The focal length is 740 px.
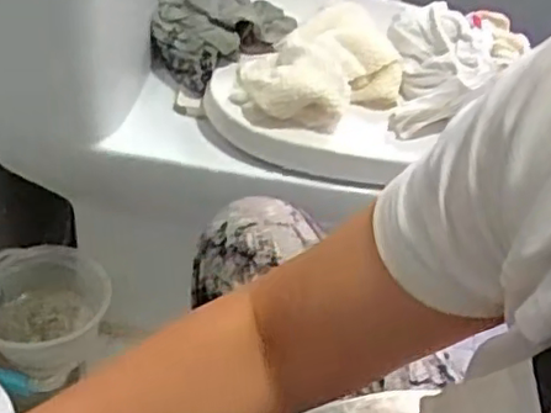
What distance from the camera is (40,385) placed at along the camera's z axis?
92.0 cm

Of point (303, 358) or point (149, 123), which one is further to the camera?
point (149, 123)

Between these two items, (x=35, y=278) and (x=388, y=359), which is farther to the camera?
(x=35, y=278)

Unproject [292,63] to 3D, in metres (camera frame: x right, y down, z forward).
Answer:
(0.018, -0.155, 0.822)

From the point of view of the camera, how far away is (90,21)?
0.949 metres

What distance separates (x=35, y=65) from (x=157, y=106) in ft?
0.623

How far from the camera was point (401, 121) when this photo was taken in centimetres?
83.7

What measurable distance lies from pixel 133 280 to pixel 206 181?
9.49 inches

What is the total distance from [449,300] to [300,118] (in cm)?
52.5

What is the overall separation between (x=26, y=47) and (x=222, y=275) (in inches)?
19.91

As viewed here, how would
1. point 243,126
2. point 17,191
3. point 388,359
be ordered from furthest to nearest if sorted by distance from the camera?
point 17,191, point 243,126, point 388,359

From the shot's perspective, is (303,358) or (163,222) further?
(163,222)

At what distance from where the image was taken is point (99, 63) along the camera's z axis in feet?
3.297

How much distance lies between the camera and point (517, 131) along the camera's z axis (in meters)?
0.276

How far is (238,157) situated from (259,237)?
0.246 m

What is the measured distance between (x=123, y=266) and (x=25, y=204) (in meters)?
0.160

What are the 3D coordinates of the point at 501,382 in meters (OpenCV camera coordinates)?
(0.092, 0.072, 0.299)

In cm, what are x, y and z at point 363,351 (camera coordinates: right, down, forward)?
(4.6, 7.7, 38.7)

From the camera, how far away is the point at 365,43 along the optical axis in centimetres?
88.9

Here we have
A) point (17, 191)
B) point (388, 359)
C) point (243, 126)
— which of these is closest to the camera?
point (388, 359)

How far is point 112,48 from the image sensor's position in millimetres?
997

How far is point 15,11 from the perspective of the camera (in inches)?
35.77

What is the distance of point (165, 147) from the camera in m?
0.854
